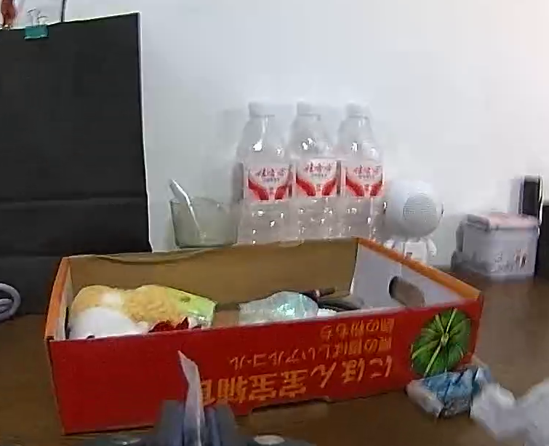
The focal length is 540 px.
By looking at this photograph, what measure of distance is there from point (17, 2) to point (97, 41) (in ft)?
0.544

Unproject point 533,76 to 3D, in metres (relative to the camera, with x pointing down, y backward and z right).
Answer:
(-0.236, -0.767, 0.410)

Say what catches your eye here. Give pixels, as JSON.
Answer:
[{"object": "thin clear wrapper", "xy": [192, 414]}]

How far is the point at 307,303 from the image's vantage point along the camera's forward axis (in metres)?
0.407

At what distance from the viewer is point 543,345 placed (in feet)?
1.592

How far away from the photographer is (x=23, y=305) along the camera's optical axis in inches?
21.51

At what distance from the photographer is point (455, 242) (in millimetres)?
783

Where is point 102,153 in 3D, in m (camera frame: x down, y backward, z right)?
(-0.076, -0.552, -0.180)

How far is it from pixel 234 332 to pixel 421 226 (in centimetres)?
41.6

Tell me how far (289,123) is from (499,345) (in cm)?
37.0

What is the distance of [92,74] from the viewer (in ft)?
1.773

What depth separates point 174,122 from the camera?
67.2 cm

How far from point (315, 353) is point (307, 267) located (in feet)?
0.764

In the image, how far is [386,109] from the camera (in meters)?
0.726

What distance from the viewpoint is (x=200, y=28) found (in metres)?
0.658

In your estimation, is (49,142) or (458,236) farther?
(458,236)

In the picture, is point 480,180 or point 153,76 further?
point 480,180
